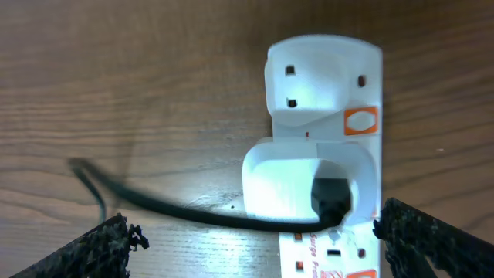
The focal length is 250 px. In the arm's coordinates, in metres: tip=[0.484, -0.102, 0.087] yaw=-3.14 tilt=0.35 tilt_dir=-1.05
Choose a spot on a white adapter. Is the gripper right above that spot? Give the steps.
White adapter: at (323, 70)
Going straight down, the gripper lands at: (257, 195)
Offset right in the picture ≈ 0.033 m
Offset up in the picture ≈ 0.067 m
Picture right, in the arm's axes = (cos(yaw), sin(yaw)) = (cos(-3.14), sin(-3.14)) = (-1.000, -0.002)
Picture up, in the arm's axes = (-sin(yaw), cos(yaw)) = (0.002, -1.000)
Move = offset right × picture right + offset up × picture up = 0.033 × (-1.000, -0.002) + 0.067 × (0.002, -1.000) = (-0.033, -0.067) m
Target = tip + move = (0.484, -0.102) + (-0.033, -0.067) = (0.451, -0.169) m
Distance to move = √((-0.033)² + (-0.067)²) = 0.075 m
Lined up (within 0.02 m)? 0.075 ≥ 0.02, so no
